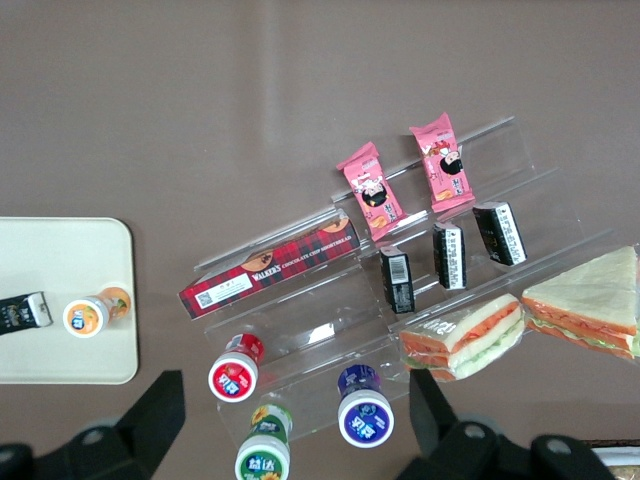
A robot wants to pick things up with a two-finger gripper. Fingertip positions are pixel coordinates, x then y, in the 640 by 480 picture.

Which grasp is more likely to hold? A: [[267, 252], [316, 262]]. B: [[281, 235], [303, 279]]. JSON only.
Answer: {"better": "B", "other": "too_narrow"}

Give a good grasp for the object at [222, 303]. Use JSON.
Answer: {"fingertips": [[260, 243], [281, 287]]}

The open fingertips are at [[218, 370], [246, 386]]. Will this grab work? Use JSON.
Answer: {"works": false, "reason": "too_narrow"}

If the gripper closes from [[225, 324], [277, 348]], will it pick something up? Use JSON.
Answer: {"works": false, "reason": "misses"}

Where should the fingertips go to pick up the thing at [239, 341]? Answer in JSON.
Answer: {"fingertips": [[209, 355], [265, 382]]}

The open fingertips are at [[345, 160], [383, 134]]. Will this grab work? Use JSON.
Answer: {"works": false, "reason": "finger_hits_object"}

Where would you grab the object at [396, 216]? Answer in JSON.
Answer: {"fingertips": [[337, 182], [398, 190]]}

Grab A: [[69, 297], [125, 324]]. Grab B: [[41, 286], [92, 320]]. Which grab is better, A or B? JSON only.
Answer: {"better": "A", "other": "finger_hits_object"}

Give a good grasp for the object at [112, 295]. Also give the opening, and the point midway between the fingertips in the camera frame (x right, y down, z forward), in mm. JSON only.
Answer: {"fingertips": [[83, 289], [109, 334]], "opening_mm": 74, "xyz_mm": [-327, 103, 549]}

